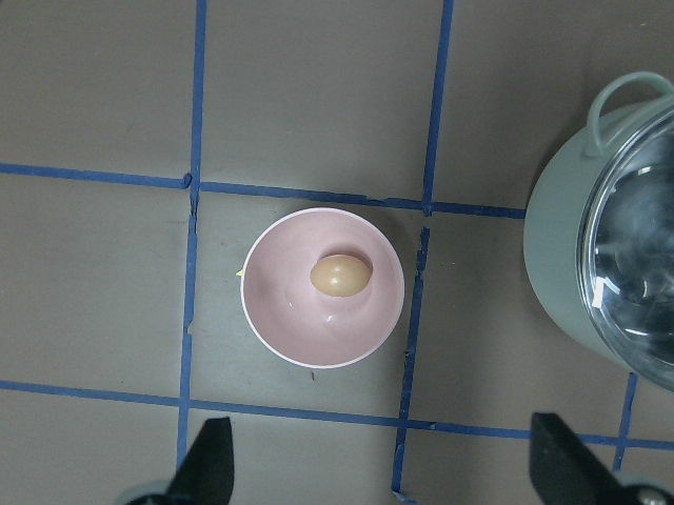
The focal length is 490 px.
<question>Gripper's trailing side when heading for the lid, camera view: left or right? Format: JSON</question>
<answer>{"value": "left"}</answer>
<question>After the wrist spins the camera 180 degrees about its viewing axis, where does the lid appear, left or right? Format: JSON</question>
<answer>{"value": "left"}</answer>
